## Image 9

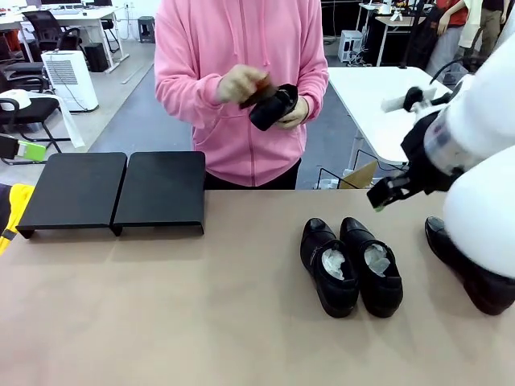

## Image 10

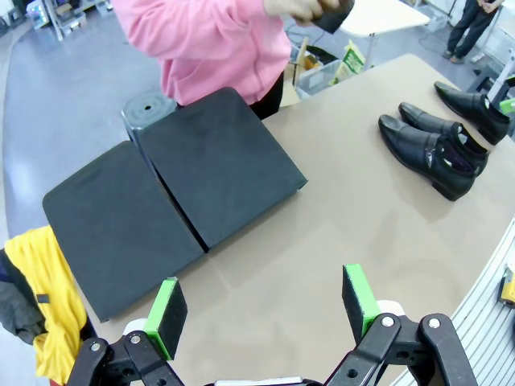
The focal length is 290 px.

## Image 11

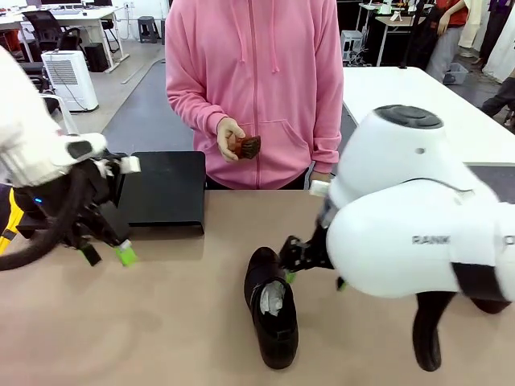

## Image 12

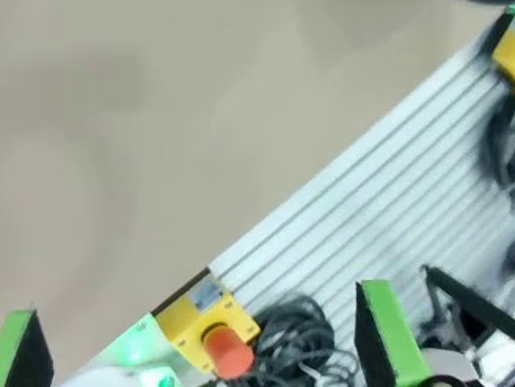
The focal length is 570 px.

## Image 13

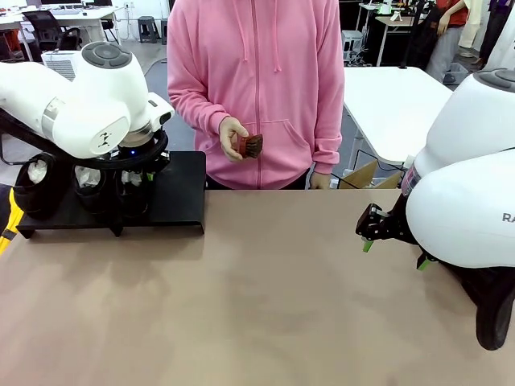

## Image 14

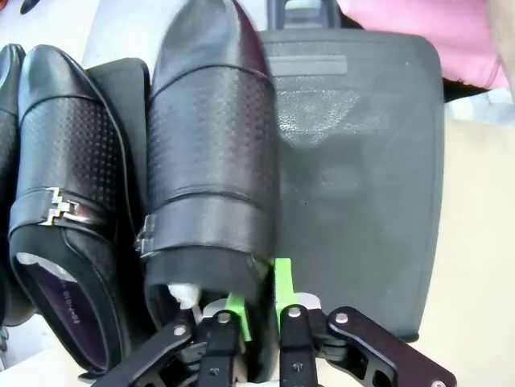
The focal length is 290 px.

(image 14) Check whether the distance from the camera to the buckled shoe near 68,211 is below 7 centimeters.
no
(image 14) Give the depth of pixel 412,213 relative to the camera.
about 19.8 centimeters
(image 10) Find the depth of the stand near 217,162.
about 50.9 centimeters
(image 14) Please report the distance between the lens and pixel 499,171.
about 26.5 centimeters
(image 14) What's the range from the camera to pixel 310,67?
about 18.4 centimeters
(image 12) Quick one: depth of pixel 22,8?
about 24.9 centimeters
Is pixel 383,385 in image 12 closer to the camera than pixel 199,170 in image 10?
yes
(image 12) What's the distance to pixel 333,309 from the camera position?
about 71.5 centimeters
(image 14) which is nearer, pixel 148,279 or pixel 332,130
pixel 148,279
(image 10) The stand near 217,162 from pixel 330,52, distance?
about 225.9 centimeters
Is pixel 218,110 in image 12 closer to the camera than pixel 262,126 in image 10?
yes
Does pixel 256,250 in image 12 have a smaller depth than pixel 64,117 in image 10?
yes
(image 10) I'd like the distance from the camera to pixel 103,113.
about 203.8 centimeters
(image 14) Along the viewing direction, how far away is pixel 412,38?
about 16.9 centimeters
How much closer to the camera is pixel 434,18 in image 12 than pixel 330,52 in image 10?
188.6 centimeters
